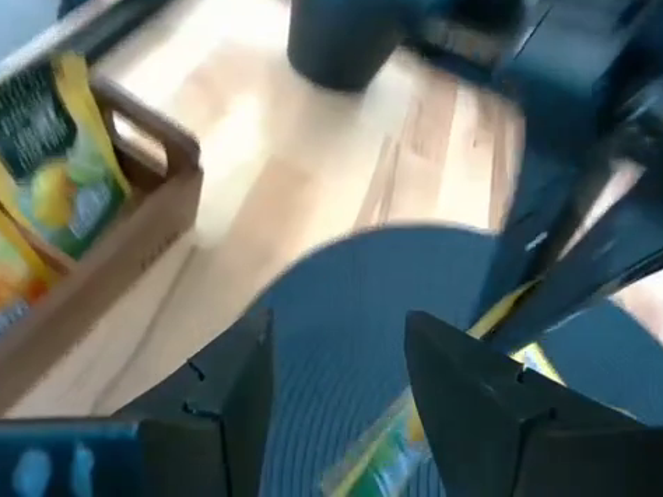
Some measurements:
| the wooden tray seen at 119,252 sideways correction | Left by 0.094 metres. |
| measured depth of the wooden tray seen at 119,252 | 0.204 metres. |
